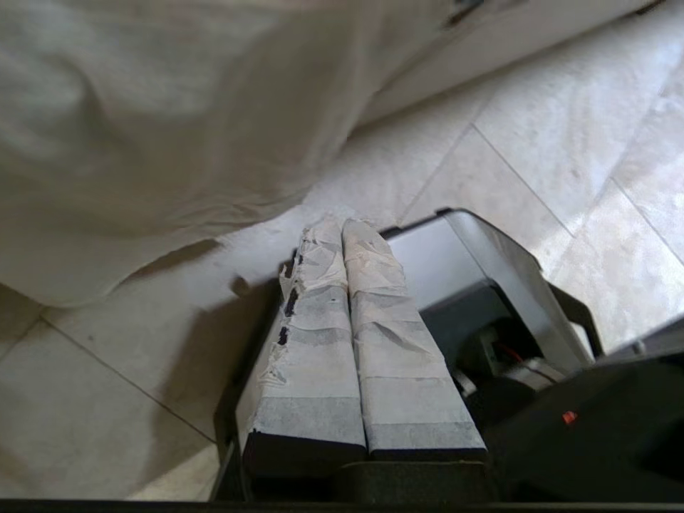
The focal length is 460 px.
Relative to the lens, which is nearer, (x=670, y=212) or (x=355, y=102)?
(x=355, y=102)

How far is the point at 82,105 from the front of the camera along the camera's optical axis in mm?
211

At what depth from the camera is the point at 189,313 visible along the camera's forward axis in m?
0.68

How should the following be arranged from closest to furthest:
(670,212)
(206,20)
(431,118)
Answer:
(206,20)
(431,118)
(670,212)

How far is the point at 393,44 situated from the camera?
305 millimetres

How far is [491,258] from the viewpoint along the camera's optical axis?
0.59m

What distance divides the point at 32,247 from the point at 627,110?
1195 mm

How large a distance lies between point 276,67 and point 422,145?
64.8 centimetres

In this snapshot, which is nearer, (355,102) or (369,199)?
(355,102)

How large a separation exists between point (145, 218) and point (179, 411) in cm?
42.5

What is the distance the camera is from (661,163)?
1.12 metres

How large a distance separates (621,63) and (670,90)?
166 mm

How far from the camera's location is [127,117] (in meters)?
0.22

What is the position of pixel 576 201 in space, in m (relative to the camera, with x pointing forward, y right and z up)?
(1.008, 0.485, 0.115)

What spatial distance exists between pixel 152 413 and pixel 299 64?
0.57 meters

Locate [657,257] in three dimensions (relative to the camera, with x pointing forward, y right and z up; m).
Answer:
(1.099, 0.706, -0.002)

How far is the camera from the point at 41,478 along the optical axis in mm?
580

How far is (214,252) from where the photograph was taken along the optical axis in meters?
0.70

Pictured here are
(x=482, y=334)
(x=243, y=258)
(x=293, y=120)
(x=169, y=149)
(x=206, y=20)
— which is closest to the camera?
(x=206, y=20)

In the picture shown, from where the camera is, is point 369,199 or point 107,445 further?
point 369,199

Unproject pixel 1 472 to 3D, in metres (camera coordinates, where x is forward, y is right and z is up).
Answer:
(0.561, -0.444, -0.282)

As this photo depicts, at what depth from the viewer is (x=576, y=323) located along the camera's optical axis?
0.69 m

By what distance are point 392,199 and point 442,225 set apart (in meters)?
0.28
